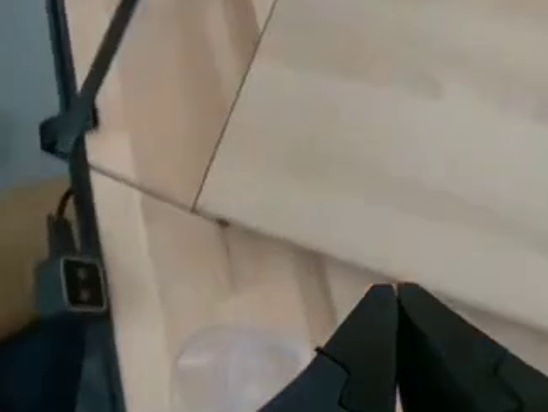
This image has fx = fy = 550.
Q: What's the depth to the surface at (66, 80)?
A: roughly 21.3 inches
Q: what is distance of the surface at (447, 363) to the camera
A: roughly 2.7 inches
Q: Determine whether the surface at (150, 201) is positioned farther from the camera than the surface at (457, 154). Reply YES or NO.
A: YES
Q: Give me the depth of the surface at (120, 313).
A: roughly 18.3 inches
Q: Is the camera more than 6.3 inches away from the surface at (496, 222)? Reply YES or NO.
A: YES
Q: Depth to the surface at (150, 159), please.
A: roughly 19.2 inches
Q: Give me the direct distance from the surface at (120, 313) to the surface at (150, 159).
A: roughly 5.2 inches
